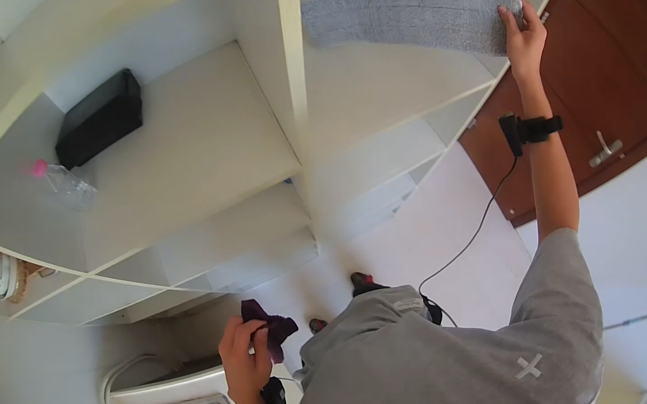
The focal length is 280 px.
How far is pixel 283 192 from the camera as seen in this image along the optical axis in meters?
0.741

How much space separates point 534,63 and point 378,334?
47.6 centimetres

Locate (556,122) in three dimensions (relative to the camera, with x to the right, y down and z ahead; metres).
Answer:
(0.340, -0.105, 0.286)

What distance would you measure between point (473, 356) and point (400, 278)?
4.422 feet

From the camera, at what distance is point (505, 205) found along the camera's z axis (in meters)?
1.513

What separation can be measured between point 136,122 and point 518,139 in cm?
69.8

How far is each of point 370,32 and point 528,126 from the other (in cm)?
32.4

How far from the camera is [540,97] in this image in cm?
28.1

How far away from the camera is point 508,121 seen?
34.9 centimetres

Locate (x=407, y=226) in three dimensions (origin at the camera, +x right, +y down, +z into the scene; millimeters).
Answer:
(467, 141, 1495)

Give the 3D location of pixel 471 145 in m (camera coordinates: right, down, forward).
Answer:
(0.992, -0.363, 1.645)

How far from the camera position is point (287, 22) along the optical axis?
0.616 feet

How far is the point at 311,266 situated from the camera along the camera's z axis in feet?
4.471

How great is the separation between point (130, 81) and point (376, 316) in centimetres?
71.2

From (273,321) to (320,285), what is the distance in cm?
109.0

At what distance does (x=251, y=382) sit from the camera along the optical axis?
0.989 feet

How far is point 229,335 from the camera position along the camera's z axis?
1.018ft

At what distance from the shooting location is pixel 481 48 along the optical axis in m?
0.328
